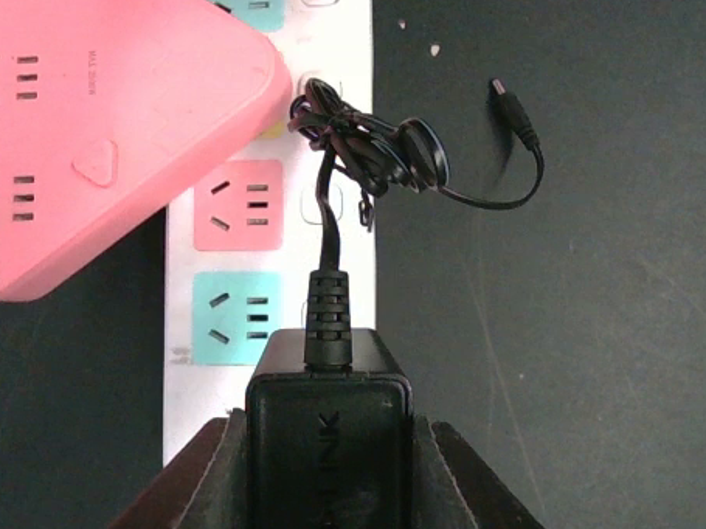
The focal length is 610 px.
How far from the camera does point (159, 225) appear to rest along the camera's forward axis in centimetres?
25.2

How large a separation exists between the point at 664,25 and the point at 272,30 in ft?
0.52

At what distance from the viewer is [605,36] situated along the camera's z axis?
0.808 feet

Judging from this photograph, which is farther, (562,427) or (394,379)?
(562,427)

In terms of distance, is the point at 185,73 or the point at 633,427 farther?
the point at 633,427

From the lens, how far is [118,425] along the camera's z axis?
25.0 centimetres

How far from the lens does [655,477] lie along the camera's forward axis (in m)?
0.24

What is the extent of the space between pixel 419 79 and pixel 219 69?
0.303 ft

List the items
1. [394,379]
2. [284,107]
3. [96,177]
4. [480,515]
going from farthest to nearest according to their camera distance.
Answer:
[284,107] > [96,177] > [394,379] > [480,515]

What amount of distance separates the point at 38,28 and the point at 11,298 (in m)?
0.09

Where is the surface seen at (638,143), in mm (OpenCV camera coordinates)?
(113, -48, 244)

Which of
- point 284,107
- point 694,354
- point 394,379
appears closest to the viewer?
point 394,379

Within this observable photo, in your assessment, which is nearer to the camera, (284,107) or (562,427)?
(284,107)

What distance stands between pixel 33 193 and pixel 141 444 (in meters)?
0.12

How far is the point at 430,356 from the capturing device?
0.24 meters

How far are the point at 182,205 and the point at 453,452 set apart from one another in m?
0.16

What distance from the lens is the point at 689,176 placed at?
0.24m

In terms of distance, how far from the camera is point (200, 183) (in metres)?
0.22

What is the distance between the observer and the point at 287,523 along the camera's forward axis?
0.291 ft

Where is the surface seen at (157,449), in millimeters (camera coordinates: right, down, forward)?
(-80, 76, 249)

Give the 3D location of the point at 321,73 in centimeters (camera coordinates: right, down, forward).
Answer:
(-1.1, -6.9, 21.9)

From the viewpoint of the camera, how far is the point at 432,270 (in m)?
0.25

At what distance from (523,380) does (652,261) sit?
69mm
